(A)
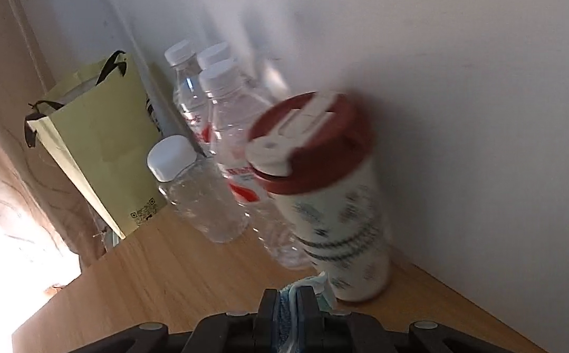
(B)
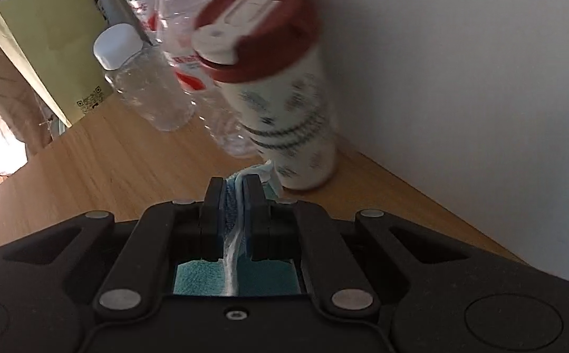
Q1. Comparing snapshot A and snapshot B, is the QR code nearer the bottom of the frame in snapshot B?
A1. no

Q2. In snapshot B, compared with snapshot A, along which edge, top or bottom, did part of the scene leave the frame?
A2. top

